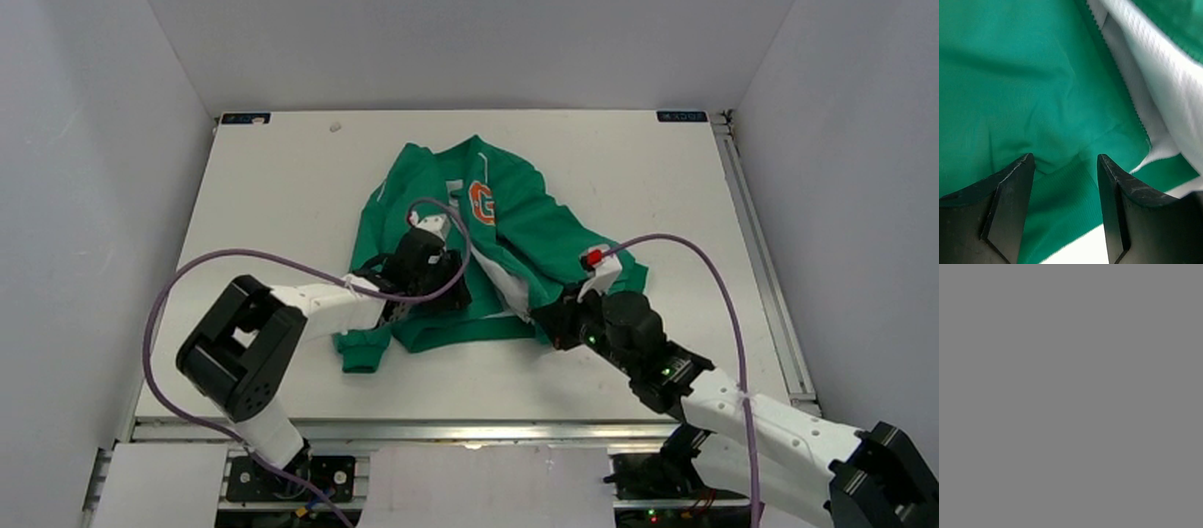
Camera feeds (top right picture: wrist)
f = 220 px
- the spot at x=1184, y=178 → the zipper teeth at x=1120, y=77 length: 11.6 cm
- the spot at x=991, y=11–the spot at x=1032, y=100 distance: 5.6 cm
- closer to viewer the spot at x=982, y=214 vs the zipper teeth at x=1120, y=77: The spot at x=982, y=214
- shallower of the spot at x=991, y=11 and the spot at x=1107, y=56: The spot at x=991, y=11
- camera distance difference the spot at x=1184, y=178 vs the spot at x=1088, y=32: 5.1 cm
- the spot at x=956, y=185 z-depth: 13.8 cm
